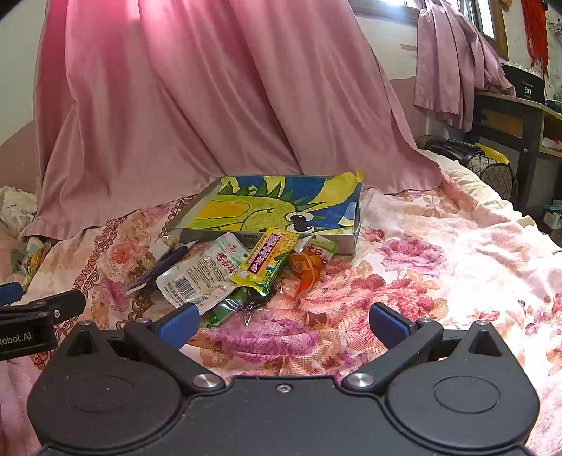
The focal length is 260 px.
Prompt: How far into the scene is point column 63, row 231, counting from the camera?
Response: Depth: 50.8 centimeters.

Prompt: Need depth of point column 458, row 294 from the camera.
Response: That's 30.4 centimeters.

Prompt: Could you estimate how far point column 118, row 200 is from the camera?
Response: Estimated at 63.7 centimeters.

